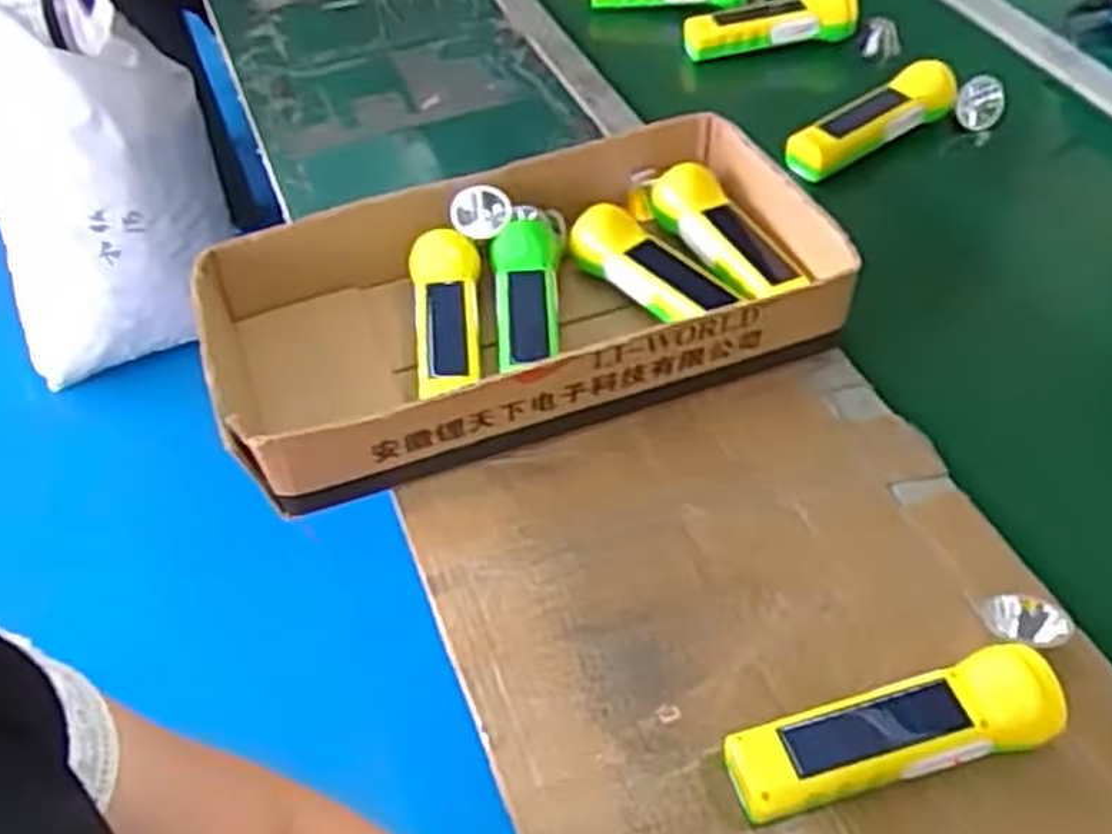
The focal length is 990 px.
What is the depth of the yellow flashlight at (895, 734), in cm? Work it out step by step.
Endpoints: (735, 793), (1062, 684)
Actual size ~ 17.7 cm
Apparent size = sqrt((1062 - 735)**2 + (793 - 684)**2) = 345 px
Distance = focal length * actual size / apparent size = 990 * 17.7 / 345 = 50.8 cm
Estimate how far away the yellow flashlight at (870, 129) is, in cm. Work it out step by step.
Endpoints: (785, 165), (956, 76)
Actual size ~ 16.9 cm
Apparent size = sqrt((956 - 785)**2 + (165 - 76)**2) = 193 px
Distance = focal length * actual size / apparent size = 990 * 16.9 / 193 = 86.7 cm
